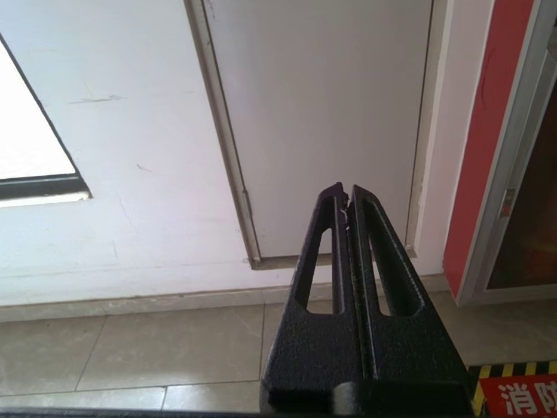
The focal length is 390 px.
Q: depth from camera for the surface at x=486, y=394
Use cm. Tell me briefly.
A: 109.9 centimetres.
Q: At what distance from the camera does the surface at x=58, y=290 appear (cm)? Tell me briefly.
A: Somewhere near 151.6 centimetres.
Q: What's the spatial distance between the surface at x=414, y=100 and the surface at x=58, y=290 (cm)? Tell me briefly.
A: About 141.4 centimetres.
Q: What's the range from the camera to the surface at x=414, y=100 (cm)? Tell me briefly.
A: 98.3 centimetres.
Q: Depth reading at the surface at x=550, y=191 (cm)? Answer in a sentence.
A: It's 88.7 centimetres away.
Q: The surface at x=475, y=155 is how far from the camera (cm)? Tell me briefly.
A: Looks like 95.1 centimetres.
